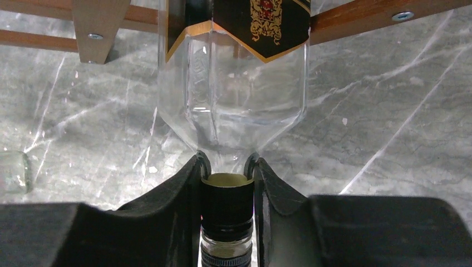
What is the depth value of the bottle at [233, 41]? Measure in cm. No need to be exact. 10
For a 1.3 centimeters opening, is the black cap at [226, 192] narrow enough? no
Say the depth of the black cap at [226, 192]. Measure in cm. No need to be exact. 11
